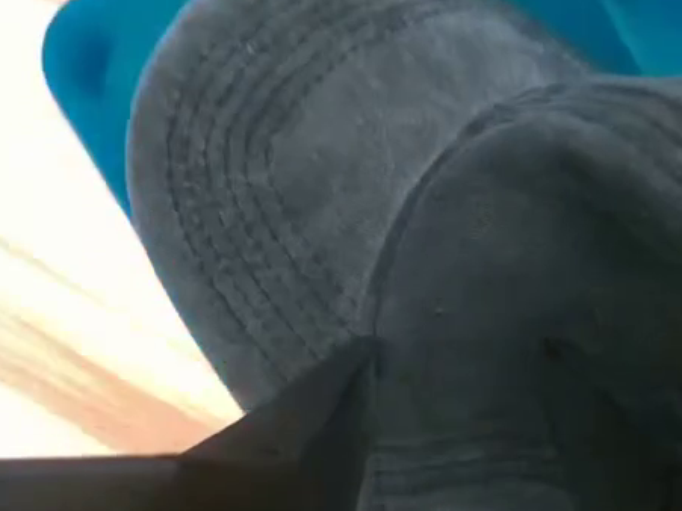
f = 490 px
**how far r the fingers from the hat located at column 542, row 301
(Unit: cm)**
2.4

